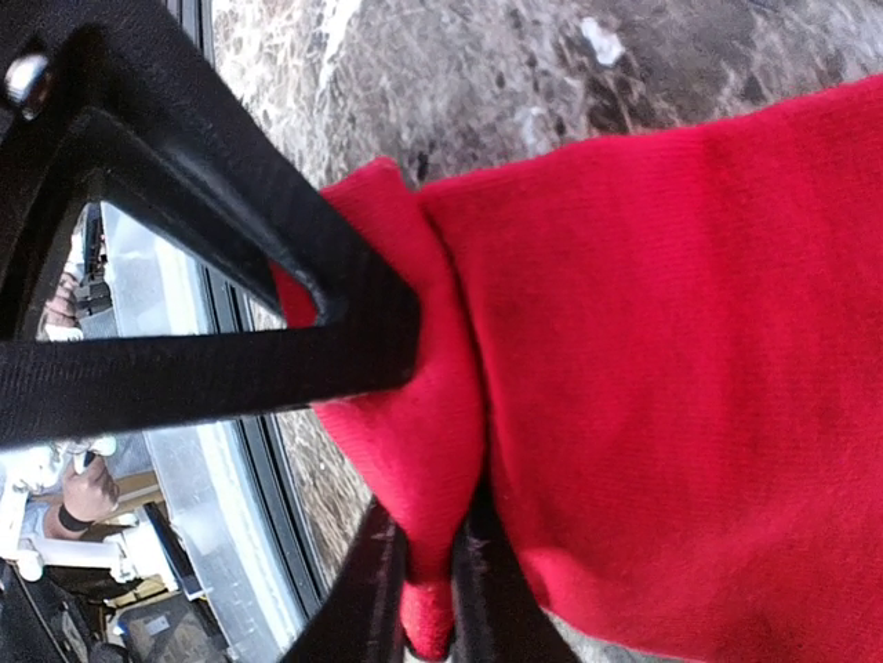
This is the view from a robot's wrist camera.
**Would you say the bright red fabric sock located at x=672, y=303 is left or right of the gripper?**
Right

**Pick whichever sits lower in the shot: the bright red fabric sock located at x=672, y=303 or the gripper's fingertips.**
The gripper's fingertips

